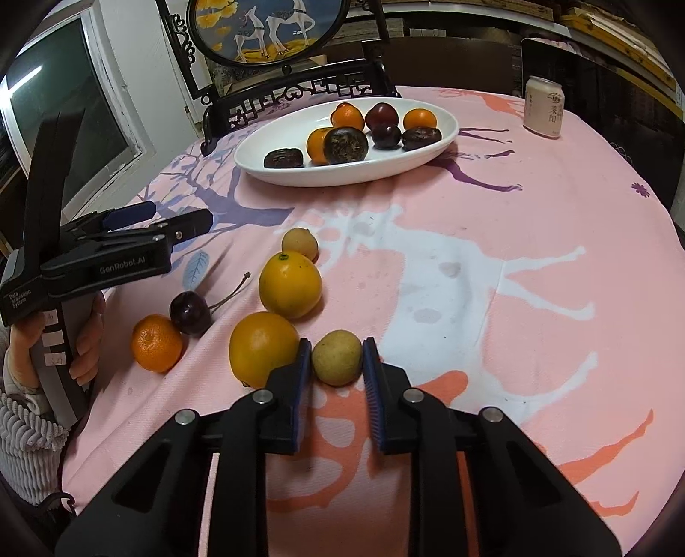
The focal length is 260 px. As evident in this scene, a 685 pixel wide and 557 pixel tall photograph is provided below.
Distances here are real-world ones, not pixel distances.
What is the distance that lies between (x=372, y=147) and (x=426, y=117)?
7.2 centimetres

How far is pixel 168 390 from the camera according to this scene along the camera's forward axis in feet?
0.414

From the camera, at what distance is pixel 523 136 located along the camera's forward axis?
10.00 inches

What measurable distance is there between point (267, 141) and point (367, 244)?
0.238 meters

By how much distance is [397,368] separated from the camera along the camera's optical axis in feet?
0.307

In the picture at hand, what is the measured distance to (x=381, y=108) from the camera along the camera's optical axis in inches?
9.97

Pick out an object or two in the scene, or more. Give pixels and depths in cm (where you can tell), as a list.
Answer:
- dark cherry (191, 312): 14.3 cm
- white oval plate (275, 139): 31.6 cm
- mandarin (156, 343): 13.1 cm
- small tan longan (337, 358): 10.8 cm
- drink can (544, 112)

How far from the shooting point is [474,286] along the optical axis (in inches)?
5.45

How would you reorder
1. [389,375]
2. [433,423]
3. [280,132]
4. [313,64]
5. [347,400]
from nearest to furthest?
[433,423], [389,375], [347,400], [280,132], [313,64]

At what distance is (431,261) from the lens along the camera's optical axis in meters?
0.157

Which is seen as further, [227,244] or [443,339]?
[227,244]

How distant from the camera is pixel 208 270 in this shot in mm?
195

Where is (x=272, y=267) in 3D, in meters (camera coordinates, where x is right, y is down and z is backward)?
(-0.035, -0.007, -0.136)

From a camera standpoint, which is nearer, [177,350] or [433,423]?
[433,423]

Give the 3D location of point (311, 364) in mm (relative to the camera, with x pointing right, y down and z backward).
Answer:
(-13, 38, -113)

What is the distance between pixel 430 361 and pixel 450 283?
5.0cm

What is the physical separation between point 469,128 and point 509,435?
35.7 centimetres

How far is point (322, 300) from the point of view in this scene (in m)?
0.155
